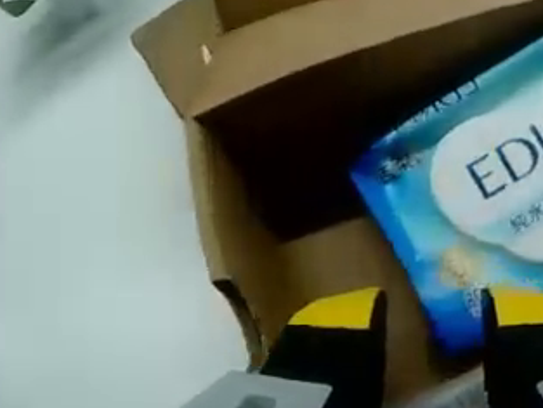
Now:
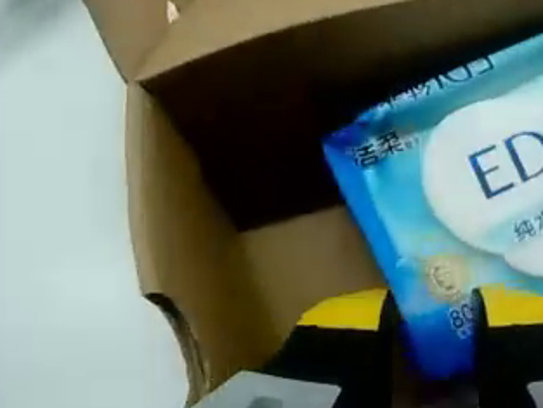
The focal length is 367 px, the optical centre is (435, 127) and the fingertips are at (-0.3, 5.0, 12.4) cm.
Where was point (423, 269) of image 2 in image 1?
[437, 262]
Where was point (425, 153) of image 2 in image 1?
[431, 167]
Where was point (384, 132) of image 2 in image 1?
[396, 153]
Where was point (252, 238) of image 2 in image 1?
[292, 247]
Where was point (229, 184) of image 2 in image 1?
[272, 200]
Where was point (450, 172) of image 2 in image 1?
[452, 181]
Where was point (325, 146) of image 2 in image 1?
[349, 169]
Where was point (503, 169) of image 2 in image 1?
[497, 173]
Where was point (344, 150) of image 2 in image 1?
[365, 171]
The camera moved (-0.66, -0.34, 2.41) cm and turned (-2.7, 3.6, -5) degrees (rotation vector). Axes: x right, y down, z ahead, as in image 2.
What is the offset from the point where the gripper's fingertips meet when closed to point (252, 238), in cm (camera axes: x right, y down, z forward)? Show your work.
Same point in image 1: (292, 247)
Lens distortion: too large to triangulate
Depth ≈ 14.5 cm
Right of the camera ≈ -8.2 cm
Down from the camera ≈ 5.0 cm
Offset = (right, down, depth) − fingertips = (-8.2, 5.0, 14.5) − (-0.3, 5.0, 12.4) = (-7.9, 0.0, 2.1) cm
Between the fingers? no
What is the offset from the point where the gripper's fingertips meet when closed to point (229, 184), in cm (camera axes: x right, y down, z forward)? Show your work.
Same point in image 1: (272, 200)
Lens distortion: significant, but it mostly cancels in the depth
Corrected for the turn = (272, 200) rotated by (2.7, -3.6, 5) degrees = (240, 168)
Parallax in y = 168 − 184 = -16 px
Pixels from centre = 168 − 127 = 41 px
Depth = (focal length × move down − pixels from centre × move ahead) / parallax = (367 × (-0.34) − 41 × 2.41) / (-16) = (-124.78 − 98.81) / (-16) = -223.59 / (-16) = 14.0 cm
Right of the camera ≈ -8.9 cm
Down from the camera ≈ 2.5 cm
Offset = (right, down, depth) − fingertips = (-8.9, 2.5, 14.0) − (-0.3, 5.0, 12.4) = (-8.6, -2.5, 1.6) cm
Between the fingers? no
